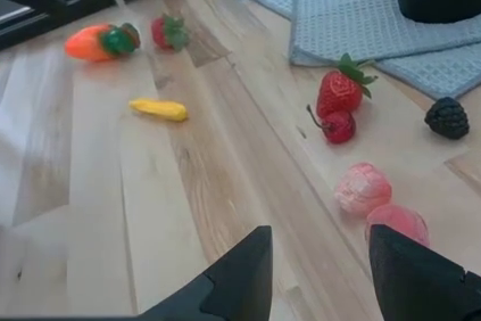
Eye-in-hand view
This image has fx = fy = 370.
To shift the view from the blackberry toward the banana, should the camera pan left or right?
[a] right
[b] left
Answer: b
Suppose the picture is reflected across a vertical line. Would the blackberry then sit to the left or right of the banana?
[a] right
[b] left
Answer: b
